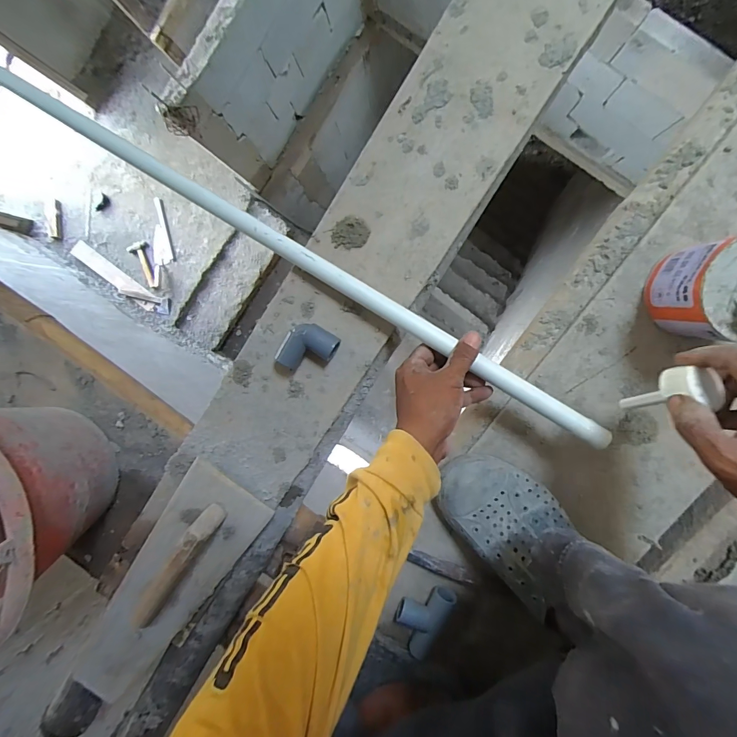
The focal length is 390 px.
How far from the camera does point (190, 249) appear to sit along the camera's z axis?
2.331 m

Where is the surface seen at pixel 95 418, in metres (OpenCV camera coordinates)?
(-0.400, 0.074, 0.578)

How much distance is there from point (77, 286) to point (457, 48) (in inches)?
89.81

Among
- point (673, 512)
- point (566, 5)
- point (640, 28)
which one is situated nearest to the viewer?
point (566, 5)

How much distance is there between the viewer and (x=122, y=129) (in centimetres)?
211.0

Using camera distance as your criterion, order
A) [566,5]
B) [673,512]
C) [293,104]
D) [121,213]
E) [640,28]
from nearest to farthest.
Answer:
1. [566,5]
2. [673,512]
3. [640,28]
4. [293,104]
5. [121,213]

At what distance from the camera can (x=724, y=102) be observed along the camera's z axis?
1.353 ft

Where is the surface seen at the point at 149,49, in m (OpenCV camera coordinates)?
(-1.189, -1.733, 2.112)

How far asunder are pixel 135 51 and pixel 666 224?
9.001 feet

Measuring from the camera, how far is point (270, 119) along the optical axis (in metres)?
1.892

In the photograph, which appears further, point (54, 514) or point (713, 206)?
point (54, 514)

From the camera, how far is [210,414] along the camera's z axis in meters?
0.482

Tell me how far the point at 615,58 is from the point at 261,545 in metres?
1.969

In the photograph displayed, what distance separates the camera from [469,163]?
1.374ft

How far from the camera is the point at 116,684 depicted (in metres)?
0.559

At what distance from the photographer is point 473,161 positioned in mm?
418

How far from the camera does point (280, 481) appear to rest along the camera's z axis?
0.480 meters

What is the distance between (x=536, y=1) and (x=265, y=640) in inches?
24.28

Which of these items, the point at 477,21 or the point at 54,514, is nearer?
the point at 477,21

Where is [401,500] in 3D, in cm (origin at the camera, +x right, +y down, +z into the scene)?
(2.7, 10.6, 31.4)

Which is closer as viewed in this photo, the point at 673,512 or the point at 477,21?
the point at 477,21

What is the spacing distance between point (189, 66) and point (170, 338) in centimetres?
136.4

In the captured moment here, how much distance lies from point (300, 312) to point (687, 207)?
1.436ft
